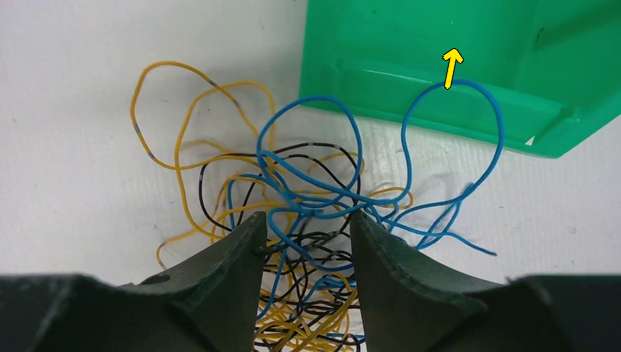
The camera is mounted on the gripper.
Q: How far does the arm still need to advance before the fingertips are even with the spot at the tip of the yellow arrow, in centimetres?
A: 7.6cm
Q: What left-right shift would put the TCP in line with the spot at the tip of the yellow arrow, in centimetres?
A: Right by 7.7cm
